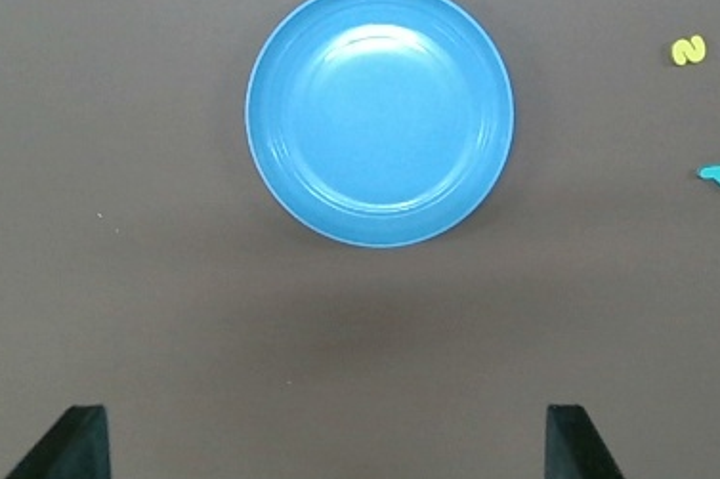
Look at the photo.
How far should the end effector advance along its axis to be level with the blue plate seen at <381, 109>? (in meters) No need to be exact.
0.40m along the approach axis.

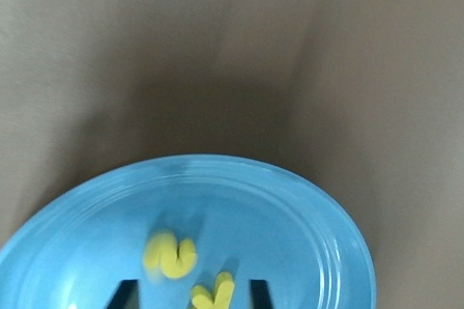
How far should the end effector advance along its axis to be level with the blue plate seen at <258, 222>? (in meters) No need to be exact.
0.04m along the approach axis.

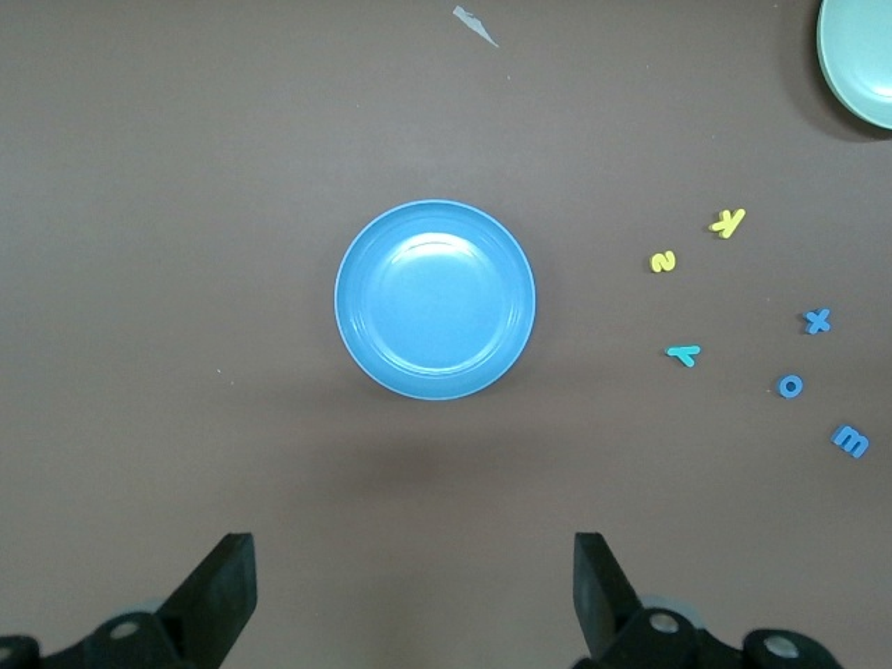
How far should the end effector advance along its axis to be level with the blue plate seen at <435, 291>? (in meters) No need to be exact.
0.39m along the approach axis.

